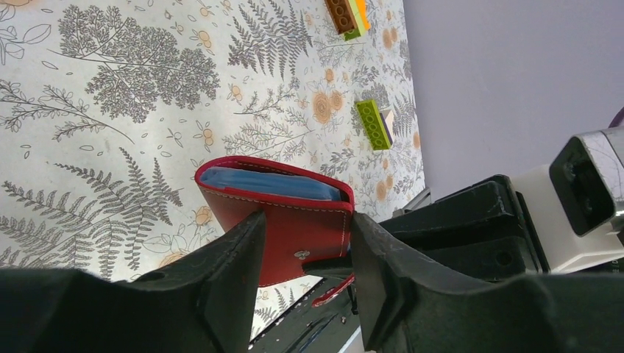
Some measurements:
camera distance: the spot at (162, 187) less than the spot at (335, 188)? Answer: no
How far does the camera sit from the spot at (346, 299) in cm? No need to be exact. Answer: about 49 cm
Estimate the camera's range to the spot at (89, 82). (Unit: cm) No need to be exact. Answer: about 23 cm
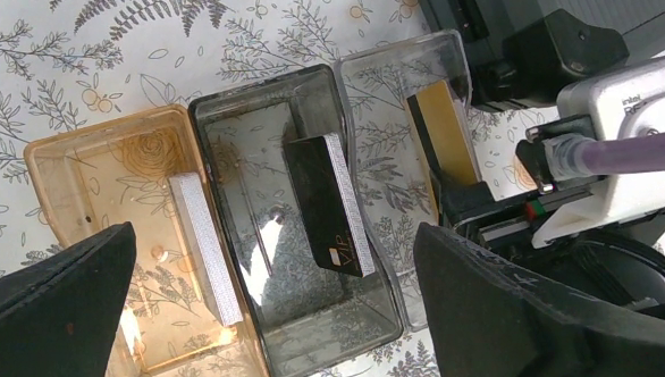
camera distance: the spot at (73, 363) less than the spot at (386, 324)? Answer: yes
How far does the camera sit from the spot at (370, 81) in cm? No need to be exact. Answer: about 34 cm
Estimate the camera's range to the spot at (616, 267). (Unit: cm) No need to be exact. Answer: about 21 cm
